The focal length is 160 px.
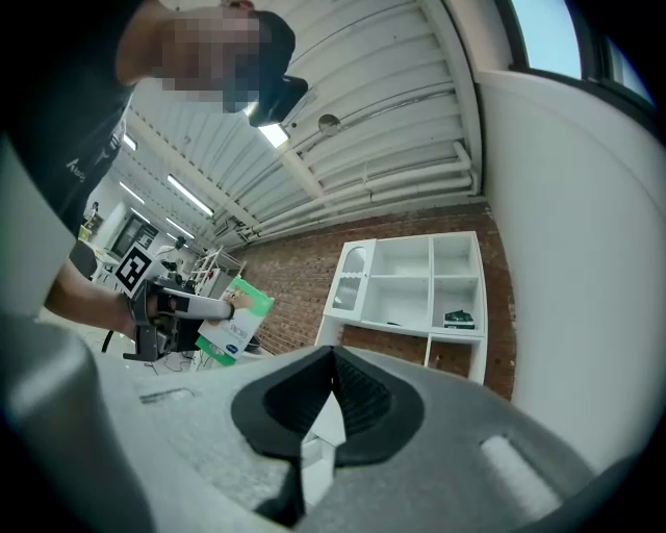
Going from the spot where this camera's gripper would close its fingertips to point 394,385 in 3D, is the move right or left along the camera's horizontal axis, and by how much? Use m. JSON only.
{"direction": "right", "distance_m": 0.035}

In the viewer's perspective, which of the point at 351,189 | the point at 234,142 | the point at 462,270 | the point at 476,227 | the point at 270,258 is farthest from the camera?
the point at 270,258

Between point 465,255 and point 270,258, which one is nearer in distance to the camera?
point 465,255

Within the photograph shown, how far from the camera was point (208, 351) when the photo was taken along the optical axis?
0.600ft

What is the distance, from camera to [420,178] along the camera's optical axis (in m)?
1.405

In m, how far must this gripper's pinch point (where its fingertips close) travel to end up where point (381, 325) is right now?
0.932

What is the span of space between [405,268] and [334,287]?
0.641m

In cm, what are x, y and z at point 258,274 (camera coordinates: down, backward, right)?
(19.3, -287.2, -143.5)

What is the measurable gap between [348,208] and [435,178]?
112.7cm

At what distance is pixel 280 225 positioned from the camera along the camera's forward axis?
272.7 cm

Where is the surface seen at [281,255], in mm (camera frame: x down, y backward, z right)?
(-159, -2757, -926)

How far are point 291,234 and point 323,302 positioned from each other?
1757 millimetres

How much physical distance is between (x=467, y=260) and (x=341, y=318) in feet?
3.574

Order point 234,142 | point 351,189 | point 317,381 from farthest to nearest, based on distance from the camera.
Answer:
point 234,142 > point 351,189 > point 317,381

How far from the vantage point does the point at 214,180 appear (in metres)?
2.693

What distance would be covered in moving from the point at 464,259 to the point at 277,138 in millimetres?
2094

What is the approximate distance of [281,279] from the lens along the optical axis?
2.371 meters

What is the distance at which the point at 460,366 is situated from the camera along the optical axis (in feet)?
2.488

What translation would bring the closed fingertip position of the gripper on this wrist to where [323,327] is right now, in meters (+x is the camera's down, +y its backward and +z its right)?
(0.433, -1.052, -0.067)

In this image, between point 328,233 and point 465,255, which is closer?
point 465,255

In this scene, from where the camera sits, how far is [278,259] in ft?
8.998

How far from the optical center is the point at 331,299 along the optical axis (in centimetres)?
121.8

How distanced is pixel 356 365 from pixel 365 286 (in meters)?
1.053

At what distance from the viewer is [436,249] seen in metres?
1.110

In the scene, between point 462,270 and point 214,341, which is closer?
point 214,341

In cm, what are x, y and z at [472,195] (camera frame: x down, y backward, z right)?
(-74.0, -126.4, 149.9)

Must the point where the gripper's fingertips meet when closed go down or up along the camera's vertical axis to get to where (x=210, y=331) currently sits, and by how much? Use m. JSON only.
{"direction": "down", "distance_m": 0.045}
